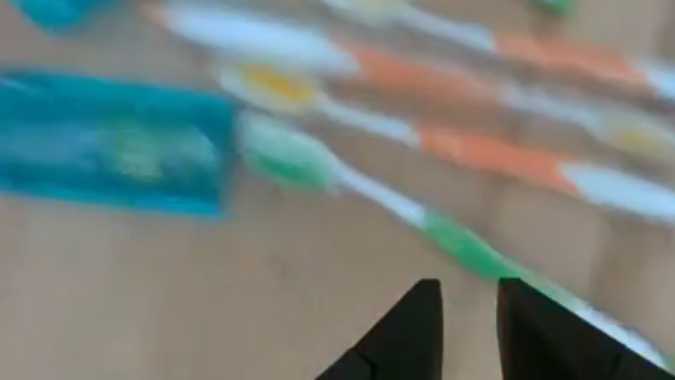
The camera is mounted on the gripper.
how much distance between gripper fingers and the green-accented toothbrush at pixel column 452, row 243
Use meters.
0.085
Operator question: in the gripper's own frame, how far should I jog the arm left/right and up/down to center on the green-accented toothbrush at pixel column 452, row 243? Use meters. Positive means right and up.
(0.003, -0.025)
